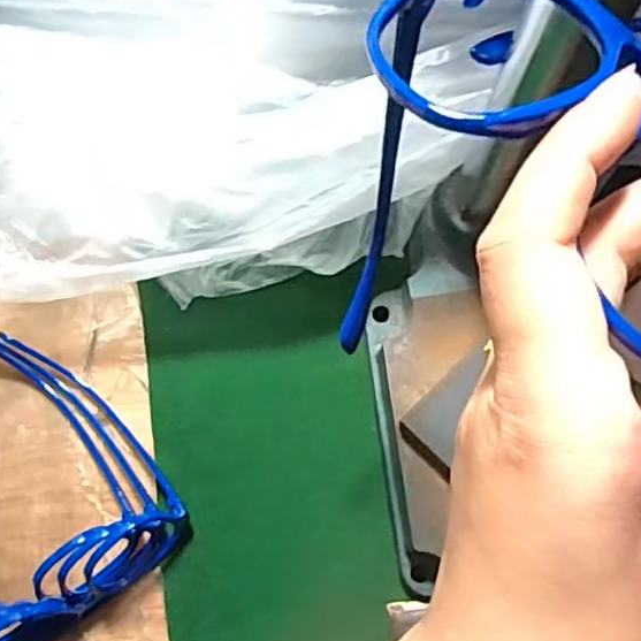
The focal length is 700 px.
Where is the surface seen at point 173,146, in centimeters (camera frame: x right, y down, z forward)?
(-6.8, -7.7, 33.6)

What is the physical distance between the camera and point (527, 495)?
0.437ft

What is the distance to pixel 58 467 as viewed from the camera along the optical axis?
34.2cm

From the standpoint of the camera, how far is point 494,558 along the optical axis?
0.139 m

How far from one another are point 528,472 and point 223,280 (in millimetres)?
252

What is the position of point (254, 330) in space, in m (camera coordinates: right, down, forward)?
(-0.034, 0.007, 0.361)

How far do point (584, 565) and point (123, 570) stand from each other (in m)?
0.254

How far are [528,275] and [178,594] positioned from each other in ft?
0.848

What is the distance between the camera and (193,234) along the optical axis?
0.331 m

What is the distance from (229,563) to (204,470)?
4.8 cm

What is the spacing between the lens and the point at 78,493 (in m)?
0.338

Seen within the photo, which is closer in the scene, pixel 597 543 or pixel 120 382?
pixel 597 543

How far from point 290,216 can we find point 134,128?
0.084 metres

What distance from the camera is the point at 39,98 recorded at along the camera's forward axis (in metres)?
0.342

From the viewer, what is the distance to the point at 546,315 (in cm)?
13.5

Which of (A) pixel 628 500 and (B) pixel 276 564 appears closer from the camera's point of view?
(A) pixel 628 500

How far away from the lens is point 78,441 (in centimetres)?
34.6

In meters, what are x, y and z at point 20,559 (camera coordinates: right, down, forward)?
(-0.151, 0.120, 0.329)

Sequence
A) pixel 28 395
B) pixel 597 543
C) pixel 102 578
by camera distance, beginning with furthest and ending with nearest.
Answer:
pixel 28 395 > pixel 102 578 > pixel 597 543

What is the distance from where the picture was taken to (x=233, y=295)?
1.189ft

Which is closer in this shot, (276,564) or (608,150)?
(608,150)

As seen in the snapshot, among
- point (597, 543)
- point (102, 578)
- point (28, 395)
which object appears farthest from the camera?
point (28, 395)

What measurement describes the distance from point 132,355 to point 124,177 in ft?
0.282
